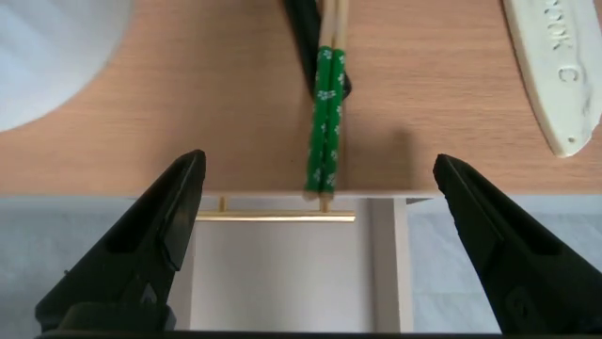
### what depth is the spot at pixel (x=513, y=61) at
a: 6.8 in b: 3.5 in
a: 6.8 in

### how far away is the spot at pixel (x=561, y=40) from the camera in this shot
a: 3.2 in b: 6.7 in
b: 6.7 in

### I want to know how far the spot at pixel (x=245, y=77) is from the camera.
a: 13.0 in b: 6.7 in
b: 6.7 in

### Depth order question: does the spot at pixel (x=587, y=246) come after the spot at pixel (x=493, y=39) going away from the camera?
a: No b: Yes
b: Yes

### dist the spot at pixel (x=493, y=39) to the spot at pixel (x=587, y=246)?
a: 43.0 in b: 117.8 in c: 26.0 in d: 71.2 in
a: 43.0 in

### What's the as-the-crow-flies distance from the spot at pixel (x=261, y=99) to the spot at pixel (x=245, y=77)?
0.6 in

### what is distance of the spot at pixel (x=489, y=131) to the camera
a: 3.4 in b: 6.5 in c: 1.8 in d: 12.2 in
b: 6.5 in

